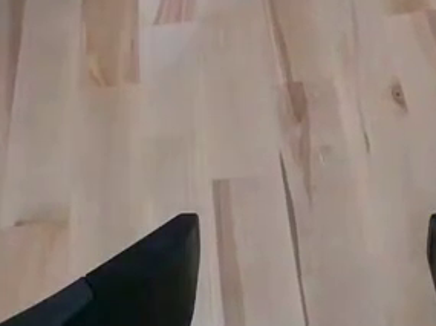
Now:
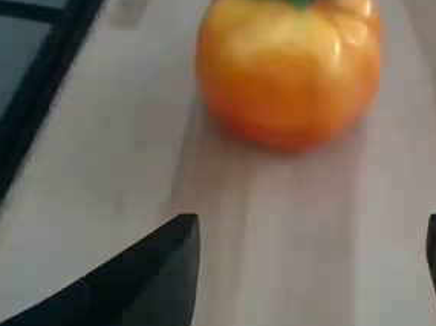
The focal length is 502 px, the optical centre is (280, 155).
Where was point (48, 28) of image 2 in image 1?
out of view
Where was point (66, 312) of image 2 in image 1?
on the gripper
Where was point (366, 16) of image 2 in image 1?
out of view
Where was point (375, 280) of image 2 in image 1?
out of view
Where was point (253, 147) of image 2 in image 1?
out of view
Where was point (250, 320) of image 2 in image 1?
out of view
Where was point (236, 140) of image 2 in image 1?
out of view
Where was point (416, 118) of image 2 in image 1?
out of view
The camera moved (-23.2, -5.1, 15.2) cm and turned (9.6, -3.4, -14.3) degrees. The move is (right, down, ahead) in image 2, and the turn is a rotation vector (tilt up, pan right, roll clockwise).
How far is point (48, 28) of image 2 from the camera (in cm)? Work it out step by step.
Same point in image 1: out of view, so can't triangulate
Depth by eye: about 25.7 cm
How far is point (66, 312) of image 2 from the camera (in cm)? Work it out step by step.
Same point in image 1: it moves with the camera, so can't triangulate
Depth by eye: about 6.4 cm
